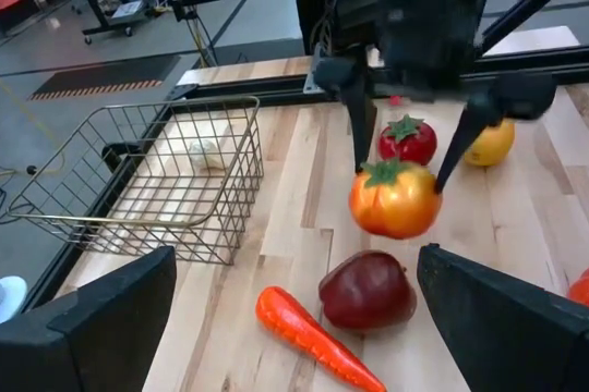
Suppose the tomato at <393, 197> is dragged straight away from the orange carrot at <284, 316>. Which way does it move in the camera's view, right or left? Right.
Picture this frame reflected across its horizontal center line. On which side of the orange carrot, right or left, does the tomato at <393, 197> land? Right.
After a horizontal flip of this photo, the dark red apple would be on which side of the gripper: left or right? Left.
